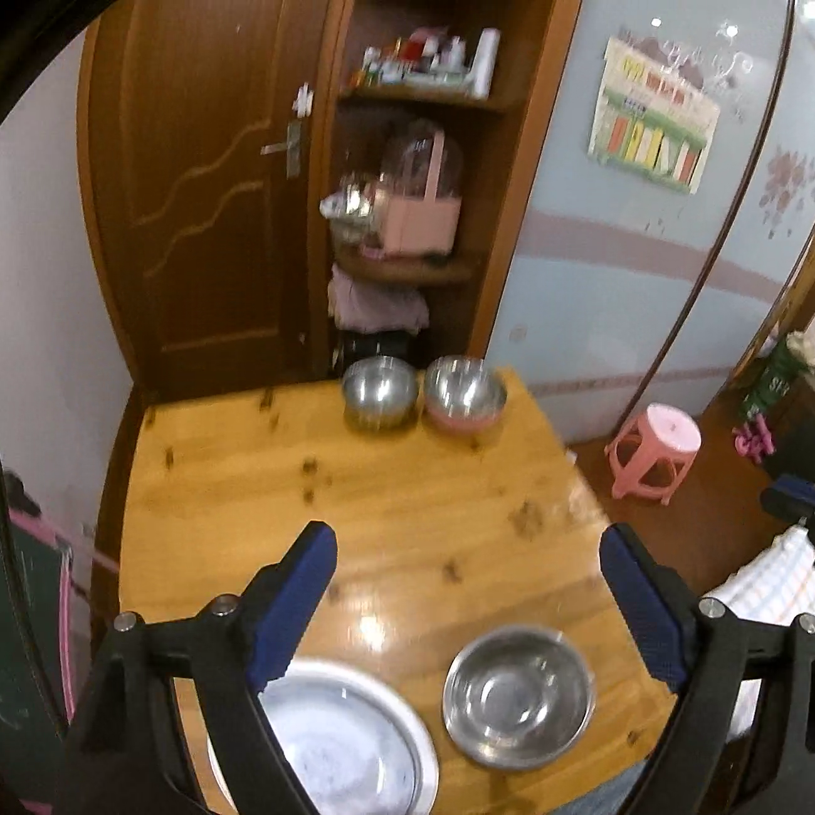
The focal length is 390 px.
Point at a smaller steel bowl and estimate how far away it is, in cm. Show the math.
Pixel: (464, 394)
Endpoints: (425, 394), (506, 394)
Size in pixels = 506 − 425 = 81 px
Physical size ≈ 11.9 cm
Distance = focal length × physical size / size in pixels = 390 × 11.9 / 81 = 57.3 cm
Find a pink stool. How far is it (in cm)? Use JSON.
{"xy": [666, 437], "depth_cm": 124.1}
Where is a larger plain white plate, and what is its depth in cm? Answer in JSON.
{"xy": [357, 745], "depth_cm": 26.4}
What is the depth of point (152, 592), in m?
0.315
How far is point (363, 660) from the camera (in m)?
0.339
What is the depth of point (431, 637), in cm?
37.1
